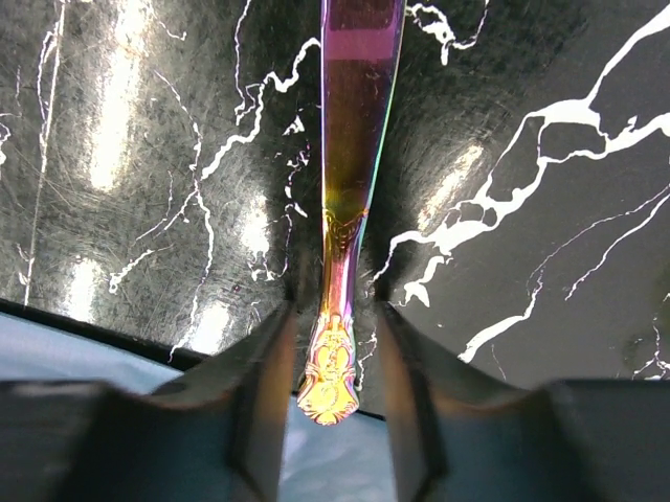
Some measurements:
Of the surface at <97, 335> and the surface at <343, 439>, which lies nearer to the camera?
The surface at <97, 335>.
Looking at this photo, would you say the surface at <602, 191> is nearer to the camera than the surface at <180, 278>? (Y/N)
Y.
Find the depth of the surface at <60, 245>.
Around 13.7 centimetres.
